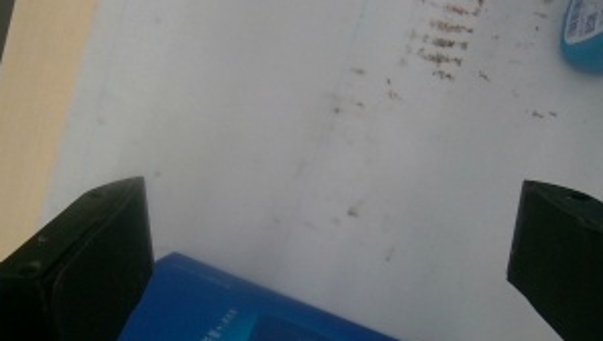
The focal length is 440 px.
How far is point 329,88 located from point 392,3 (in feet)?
0.24

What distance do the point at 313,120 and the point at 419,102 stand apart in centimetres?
7.6

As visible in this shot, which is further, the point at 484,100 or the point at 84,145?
the point at 84,145

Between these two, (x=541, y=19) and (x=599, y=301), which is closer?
(x=599, y=301)

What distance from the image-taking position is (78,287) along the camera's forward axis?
6.6 cm

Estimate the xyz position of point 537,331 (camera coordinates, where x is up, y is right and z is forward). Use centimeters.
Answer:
(-11.5, 16.7, 31.8)

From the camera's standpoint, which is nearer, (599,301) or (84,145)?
(599,301)

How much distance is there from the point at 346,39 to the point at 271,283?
192 mm

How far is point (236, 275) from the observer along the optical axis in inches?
13.59

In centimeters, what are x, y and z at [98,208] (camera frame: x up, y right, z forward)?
(-0.7, -3.8, 8.0)

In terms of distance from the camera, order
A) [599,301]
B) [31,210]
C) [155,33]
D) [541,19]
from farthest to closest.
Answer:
[31,210] → [155,33] → [541,19] → [599,301]

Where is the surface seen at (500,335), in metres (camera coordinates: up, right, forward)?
(-0.119, 0.143, 0.321)

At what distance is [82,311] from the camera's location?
68mm

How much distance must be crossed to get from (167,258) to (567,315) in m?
0.30

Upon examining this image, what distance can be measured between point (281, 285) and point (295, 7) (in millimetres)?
210

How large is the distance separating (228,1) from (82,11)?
127 mm

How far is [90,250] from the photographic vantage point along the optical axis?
70 mm

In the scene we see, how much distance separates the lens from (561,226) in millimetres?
79

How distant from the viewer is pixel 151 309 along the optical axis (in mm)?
258

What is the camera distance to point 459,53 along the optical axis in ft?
1.01

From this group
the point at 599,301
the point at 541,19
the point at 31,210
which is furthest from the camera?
the point at 31,210

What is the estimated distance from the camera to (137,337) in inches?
9.00

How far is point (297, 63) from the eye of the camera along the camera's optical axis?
0.33 meters
